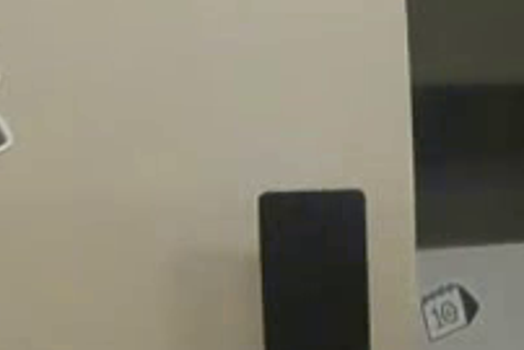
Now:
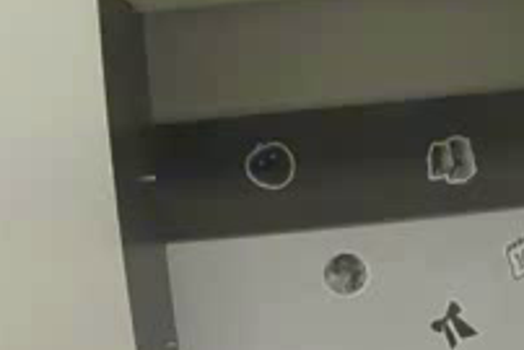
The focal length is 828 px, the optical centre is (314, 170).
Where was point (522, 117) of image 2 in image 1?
[453, 124]
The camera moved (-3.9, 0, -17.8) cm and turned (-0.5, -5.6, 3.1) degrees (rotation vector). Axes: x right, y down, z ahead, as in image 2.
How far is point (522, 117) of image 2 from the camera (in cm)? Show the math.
In image 1: (453, 124)
Lens distortion: too large to triangulate
Depth by eye ≈ 71.4 cm
